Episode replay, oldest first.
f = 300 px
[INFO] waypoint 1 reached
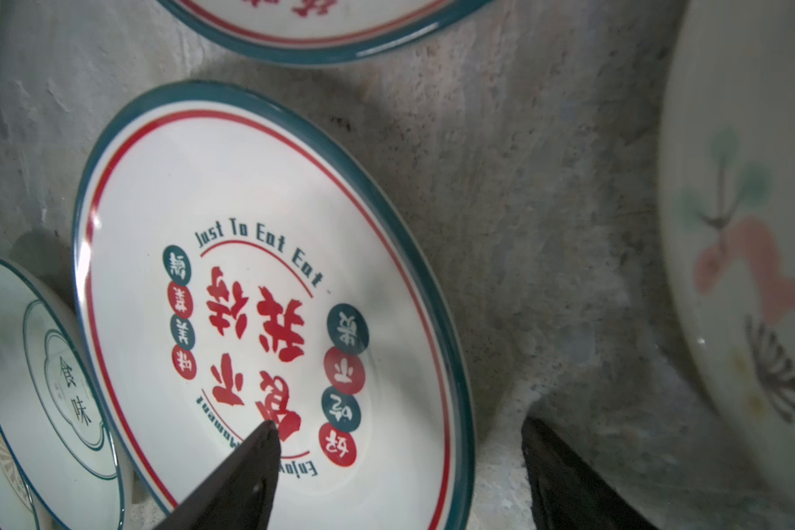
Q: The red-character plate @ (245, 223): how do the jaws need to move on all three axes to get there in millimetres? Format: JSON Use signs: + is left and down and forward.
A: {"left_mm": 60, "down_mm": -47, "forward_mm": 54}
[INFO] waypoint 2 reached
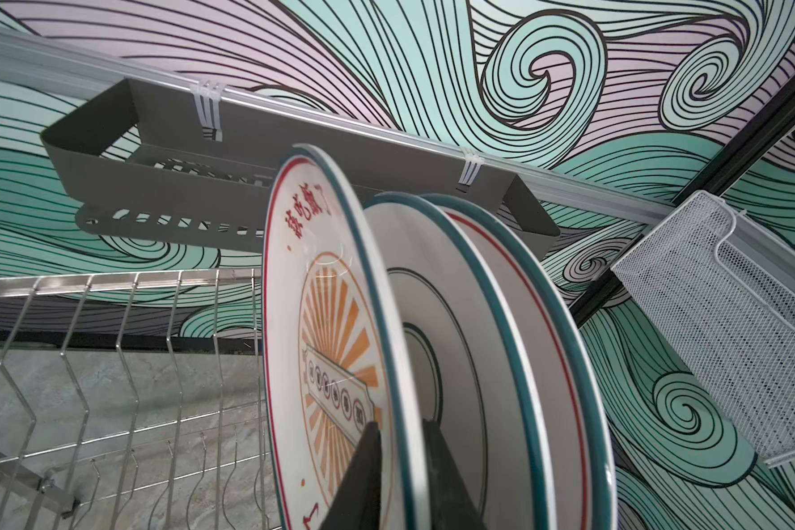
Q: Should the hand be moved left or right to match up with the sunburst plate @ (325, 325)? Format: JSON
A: {"result": "left"}
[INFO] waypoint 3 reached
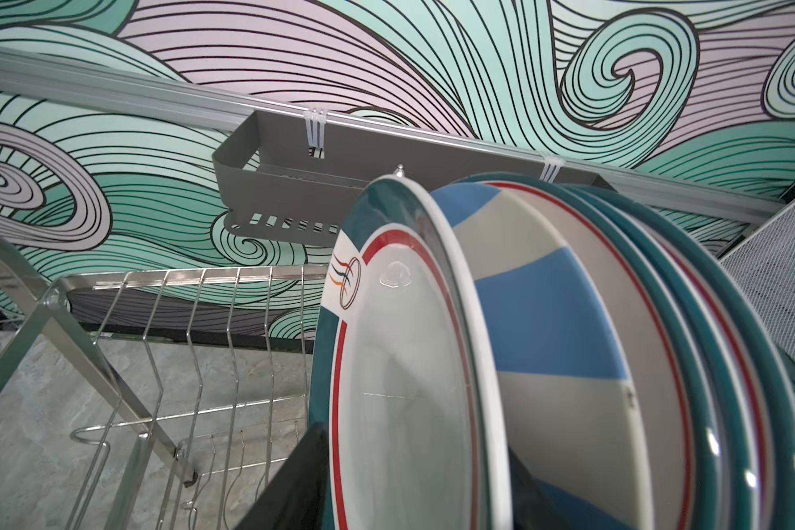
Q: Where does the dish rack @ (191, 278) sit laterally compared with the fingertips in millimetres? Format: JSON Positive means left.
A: {"left_mm": 154}
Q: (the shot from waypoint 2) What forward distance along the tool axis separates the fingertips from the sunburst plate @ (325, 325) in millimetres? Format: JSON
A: {"result_mm": 53}
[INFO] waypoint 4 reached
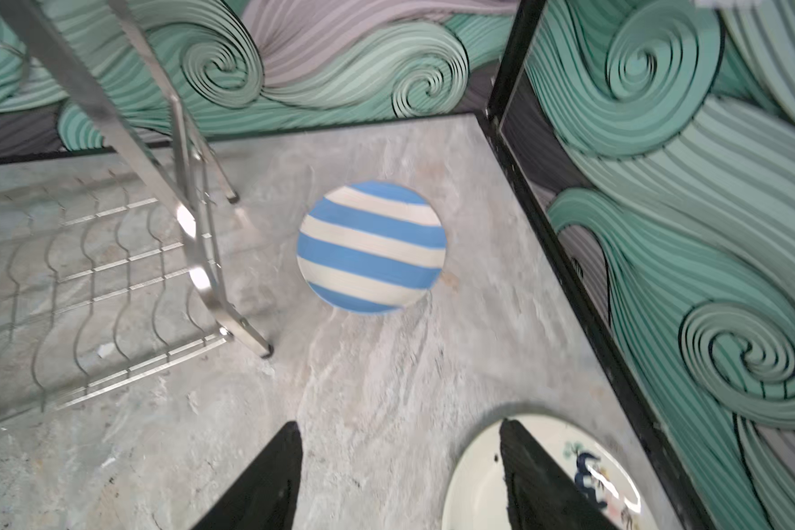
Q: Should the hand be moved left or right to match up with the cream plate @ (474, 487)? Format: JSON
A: {"result": "right"}
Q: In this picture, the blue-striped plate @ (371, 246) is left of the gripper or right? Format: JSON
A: {"result": "left"}
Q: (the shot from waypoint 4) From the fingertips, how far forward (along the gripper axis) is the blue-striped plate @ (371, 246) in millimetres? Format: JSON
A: {"result_mm": 319}
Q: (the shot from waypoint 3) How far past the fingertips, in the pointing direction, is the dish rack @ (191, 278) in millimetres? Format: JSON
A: {"result_mm": 138}
